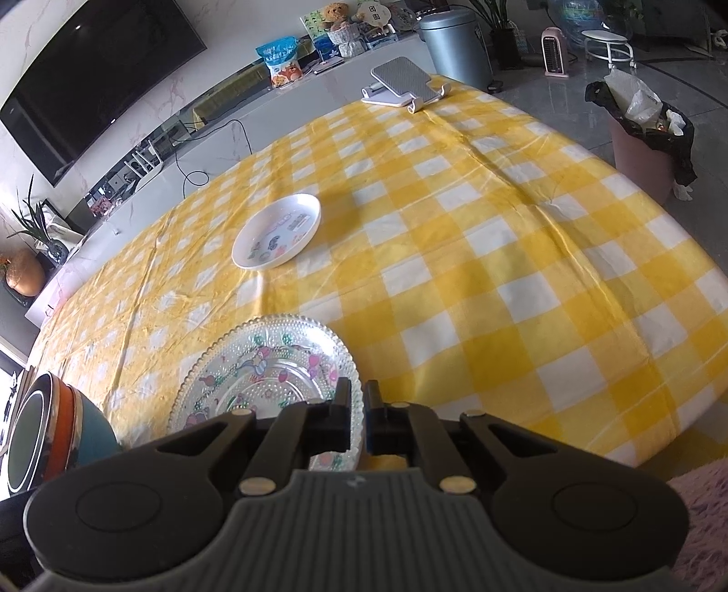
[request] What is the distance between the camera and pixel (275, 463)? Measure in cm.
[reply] Around 6.4 centimeters
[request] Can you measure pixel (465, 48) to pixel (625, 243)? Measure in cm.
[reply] Around 130.1 centimeters
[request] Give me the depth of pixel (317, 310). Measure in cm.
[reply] Around 23.5 centimeters
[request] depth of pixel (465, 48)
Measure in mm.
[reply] Around 998 millimeters
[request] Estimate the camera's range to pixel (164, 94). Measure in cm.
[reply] Around 124.4 centimeters
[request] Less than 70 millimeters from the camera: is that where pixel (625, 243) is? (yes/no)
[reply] No
